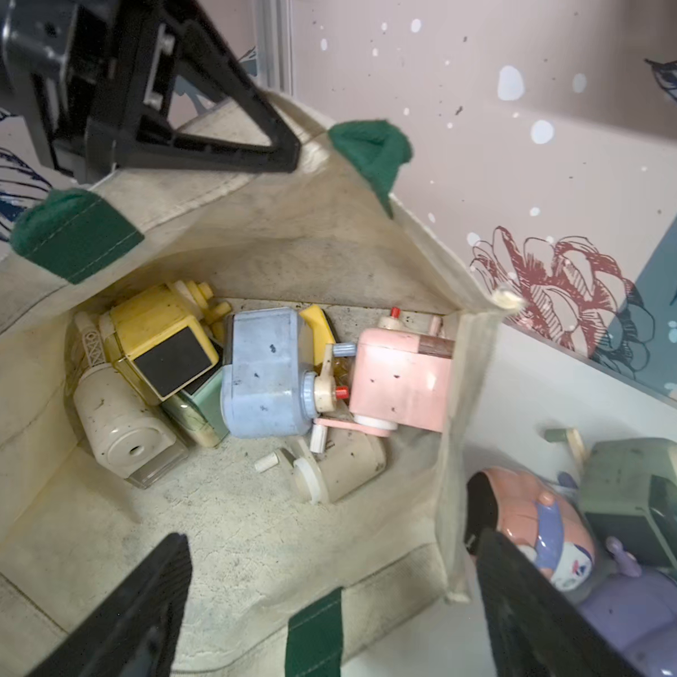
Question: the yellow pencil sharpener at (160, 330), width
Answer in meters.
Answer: 0.09m

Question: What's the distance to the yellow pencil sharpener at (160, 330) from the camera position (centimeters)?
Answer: 26cm

